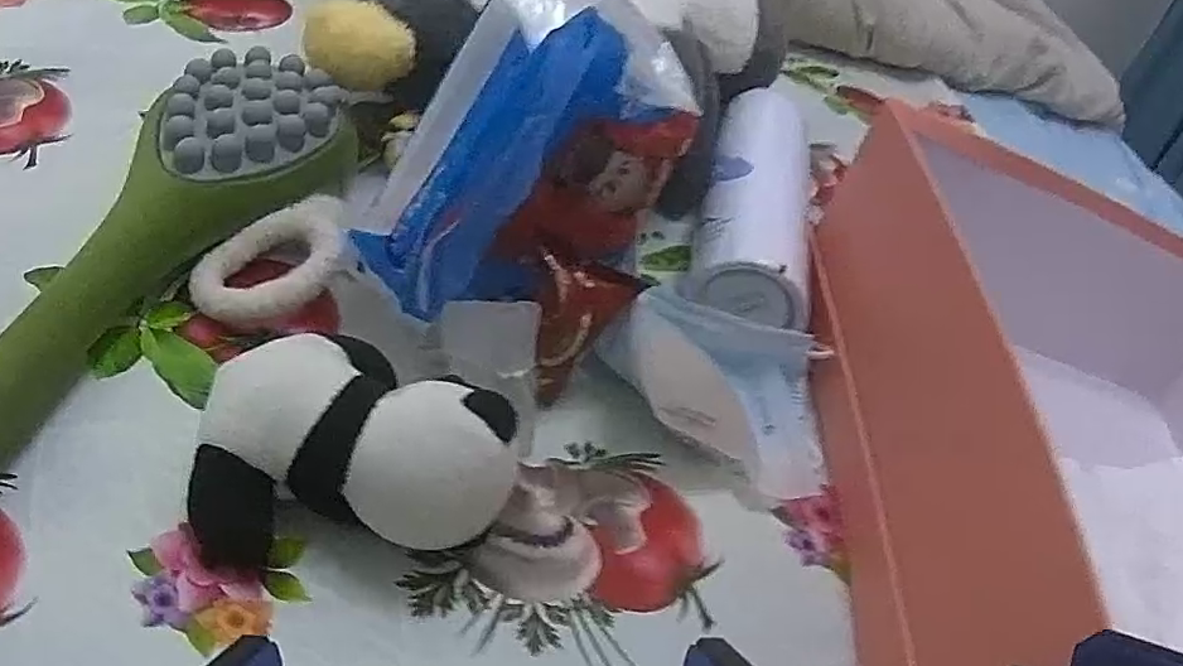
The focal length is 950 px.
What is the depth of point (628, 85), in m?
0.330
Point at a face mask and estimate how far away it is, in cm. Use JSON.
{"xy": [728, 382], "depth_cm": 39.9}
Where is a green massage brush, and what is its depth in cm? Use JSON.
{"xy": [245, 138], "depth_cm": 38.0}
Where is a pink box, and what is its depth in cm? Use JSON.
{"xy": [1078, 428], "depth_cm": 48.4}
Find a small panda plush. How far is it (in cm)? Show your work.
Location: (308, 416)
Edges: (194, 462), (518, 425)
Apparent size = √((518 - 194)² + (462 - 425)²) = 326 px
Actual size ≈ 10.5 cm
Depth = focal length × actual size / apparent size = 950 × 10.5 / 326 = 30.6 cm
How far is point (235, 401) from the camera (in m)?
0.297
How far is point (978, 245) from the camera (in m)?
0.468
